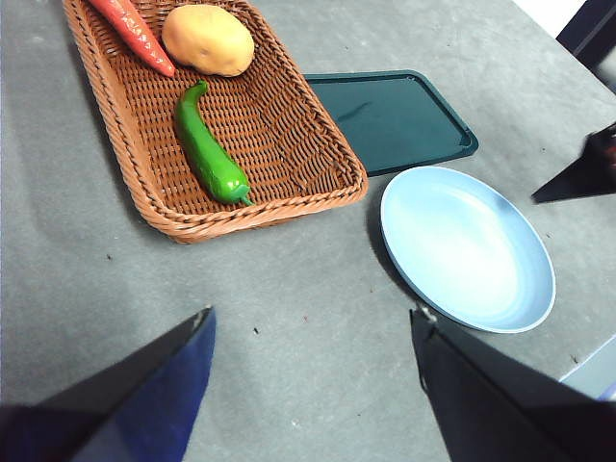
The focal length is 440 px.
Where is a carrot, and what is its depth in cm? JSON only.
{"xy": [132, 28], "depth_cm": 40.4}
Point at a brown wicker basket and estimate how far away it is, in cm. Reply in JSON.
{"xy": [309, 124], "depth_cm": 42.1}
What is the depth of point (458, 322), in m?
0.403
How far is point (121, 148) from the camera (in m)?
0.311
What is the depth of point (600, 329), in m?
0.472
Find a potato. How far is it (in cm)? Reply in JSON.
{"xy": [209, 38], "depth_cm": 42.3}
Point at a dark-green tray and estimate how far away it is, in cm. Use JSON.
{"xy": [390, 115], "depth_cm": 56.2}
